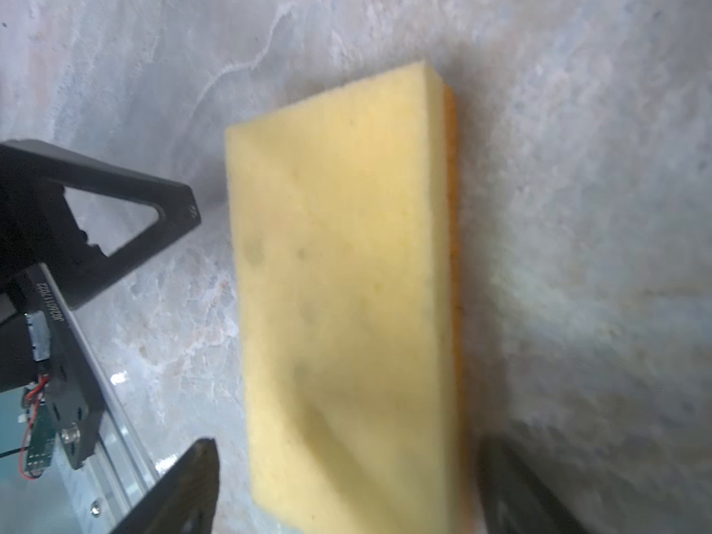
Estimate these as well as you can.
What is the projected distance from the fingertips to the sponge at (341, 174) along the approach direction?
About 1.1 in.

up or down, tool frame, gripper line to the sponge at (341, 174), how far
2.4 in up.

